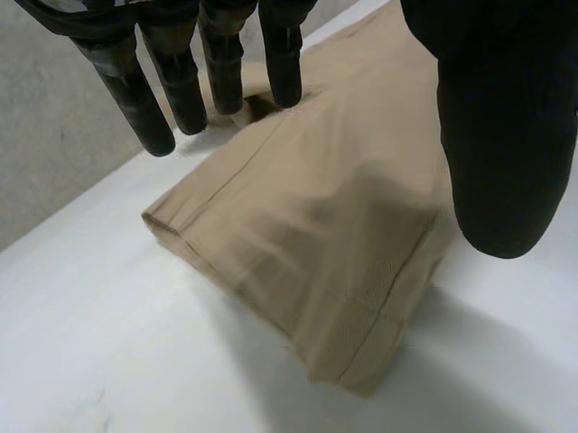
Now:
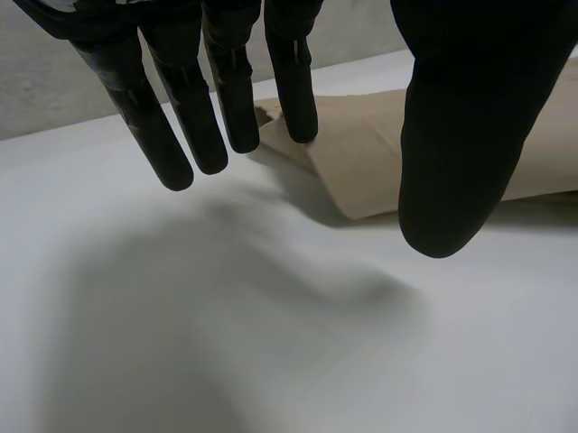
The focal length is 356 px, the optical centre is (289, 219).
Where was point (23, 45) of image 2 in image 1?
[96, 117]
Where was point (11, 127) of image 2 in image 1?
[105, 169]
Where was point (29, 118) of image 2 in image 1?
[113, 160]
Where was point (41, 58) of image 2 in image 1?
[107, 121]
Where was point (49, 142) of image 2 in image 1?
[127, 171]
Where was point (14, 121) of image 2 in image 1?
[106, 164]
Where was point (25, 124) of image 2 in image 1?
[112, 164]
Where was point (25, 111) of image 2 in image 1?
[109, 156]
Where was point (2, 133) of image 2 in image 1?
[102, 174]
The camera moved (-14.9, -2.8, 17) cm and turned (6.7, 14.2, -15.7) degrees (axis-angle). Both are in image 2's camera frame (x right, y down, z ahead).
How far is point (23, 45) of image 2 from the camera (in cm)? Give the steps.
Same point in image 1: (96, 117)
Lens distortion: small
Without the rotation = (96, 117) rotated by (-6.7, -14.2, 15.7) degrees = (10, 79)
Shift in y = 79 - 45 = 34 px
Pixels from centre = 79 - 219 = -140 px
Depth = (focal length × move down - pixels from centre × move ahead) / shift = (356 × (-2.8) - (-140) × 17) / 34 = (-996.8 - (-2380)) / 34 = 1383.2 / 34 = 40.7 cm
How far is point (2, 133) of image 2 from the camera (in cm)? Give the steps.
Same point in image 1: (102, 174)
Lens distortion: small
Without the rotation = (102, 174) rotated by (-6.7, -14.2, 15.7) degrees = (-6, 141)
Shift in x = -6 - 2 = -8 px, too small to triangulate
Depth by eye ≈ 42.0 cm
